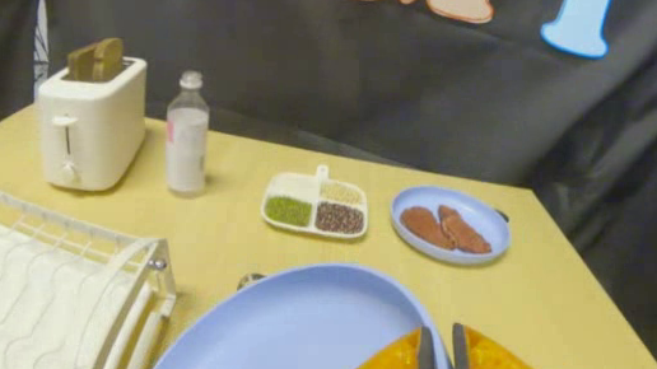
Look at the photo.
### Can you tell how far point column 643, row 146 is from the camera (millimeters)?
771

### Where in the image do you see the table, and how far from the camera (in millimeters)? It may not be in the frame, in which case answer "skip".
column 568, row 330, 431 mm

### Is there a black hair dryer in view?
no

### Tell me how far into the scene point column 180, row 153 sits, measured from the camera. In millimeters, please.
557

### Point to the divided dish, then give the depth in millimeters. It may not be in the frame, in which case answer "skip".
column 315, row 204, 616 mm

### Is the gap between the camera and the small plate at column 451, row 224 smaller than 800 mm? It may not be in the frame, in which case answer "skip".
yes

